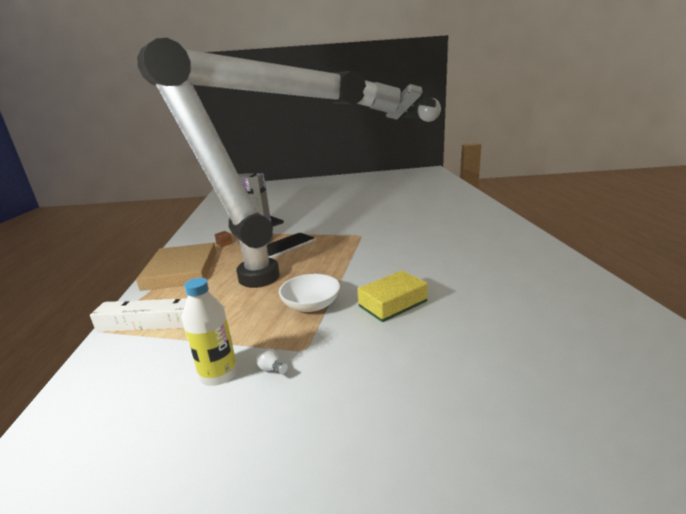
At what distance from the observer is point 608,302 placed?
705 millimetres

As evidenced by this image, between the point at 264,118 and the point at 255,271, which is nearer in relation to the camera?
the point at 255,271

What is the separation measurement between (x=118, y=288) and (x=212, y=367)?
7.455 ft

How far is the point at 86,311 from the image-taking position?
7.339 feet

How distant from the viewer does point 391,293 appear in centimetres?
70.8

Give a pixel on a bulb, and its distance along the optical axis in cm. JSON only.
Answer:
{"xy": [270, 361], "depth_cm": 58.2}

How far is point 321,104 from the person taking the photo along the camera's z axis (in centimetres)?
165.7

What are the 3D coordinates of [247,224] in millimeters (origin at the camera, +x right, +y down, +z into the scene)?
(-192, -66, 787)

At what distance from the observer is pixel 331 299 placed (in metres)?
0.723

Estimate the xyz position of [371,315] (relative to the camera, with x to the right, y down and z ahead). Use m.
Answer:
(0.053, 0.108, 0.720)

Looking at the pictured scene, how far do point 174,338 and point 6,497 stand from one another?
0.295 m

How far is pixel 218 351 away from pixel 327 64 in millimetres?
1393

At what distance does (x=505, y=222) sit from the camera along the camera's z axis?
110.3 centimetres

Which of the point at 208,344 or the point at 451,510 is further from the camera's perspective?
the point at 208,344

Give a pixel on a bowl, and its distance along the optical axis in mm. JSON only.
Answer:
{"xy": [309, 292], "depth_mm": 800}

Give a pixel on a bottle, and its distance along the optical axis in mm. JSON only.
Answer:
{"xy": [208, 334], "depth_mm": 543}

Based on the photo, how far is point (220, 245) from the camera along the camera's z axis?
3.535 feet

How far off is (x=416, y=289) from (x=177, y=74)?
54.5 cm

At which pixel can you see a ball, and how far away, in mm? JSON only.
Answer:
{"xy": [429, 111], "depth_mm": 974}

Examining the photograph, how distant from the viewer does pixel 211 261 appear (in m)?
0.974
